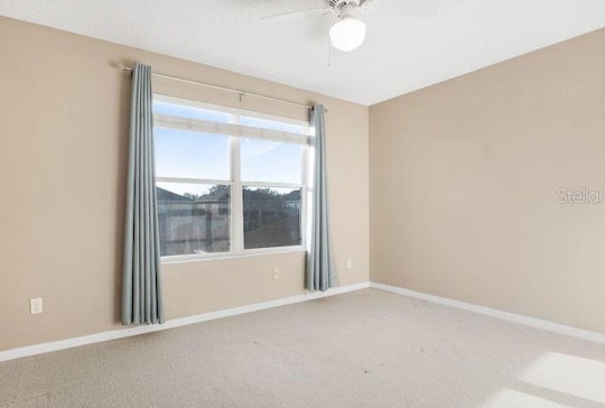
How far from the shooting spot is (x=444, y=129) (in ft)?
13.3

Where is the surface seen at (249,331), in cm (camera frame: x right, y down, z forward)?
(-48, 114, 311)

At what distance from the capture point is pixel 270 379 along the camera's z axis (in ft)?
7.45

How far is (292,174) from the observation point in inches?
163

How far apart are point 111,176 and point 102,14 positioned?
125 cm

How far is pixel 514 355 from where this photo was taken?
2705 mm

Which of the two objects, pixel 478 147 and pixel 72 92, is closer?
pixel 72 92

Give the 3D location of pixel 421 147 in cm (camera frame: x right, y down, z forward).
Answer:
(144, -69, 428)

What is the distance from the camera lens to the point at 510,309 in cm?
350

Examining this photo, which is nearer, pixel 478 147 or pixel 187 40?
pixel 187 40

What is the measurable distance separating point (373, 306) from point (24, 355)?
3191 mm

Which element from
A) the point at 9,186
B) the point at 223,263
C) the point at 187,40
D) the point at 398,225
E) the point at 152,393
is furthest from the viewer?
the point at 398,225

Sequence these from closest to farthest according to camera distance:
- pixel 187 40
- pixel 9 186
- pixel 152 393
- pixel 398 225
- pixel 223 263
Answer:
1. pixel 152 393
2. pixel 9 186
3. pixel 187 40
4. pixel 223 263
5. pixel 398 225

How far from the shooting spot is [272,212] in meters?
3.99

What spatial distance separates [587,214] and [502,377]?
5.34ft

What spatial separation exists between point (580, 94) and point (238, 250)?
3.39 metres

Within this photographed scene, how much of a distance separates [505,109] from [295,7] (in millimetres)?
2336

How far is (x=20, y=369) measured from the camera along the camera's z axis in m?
2.29

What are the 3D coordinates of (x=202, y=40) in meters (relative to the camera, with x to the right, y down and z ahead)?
(-0.87, -1.40, 2.89)

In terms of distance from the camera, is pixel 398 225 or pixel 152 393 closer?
pixel 152 393

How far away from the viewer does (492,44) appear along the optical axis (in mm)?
3117

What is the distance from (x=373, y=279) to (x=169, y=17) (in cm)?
390

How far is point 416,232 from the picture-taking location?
4354mm
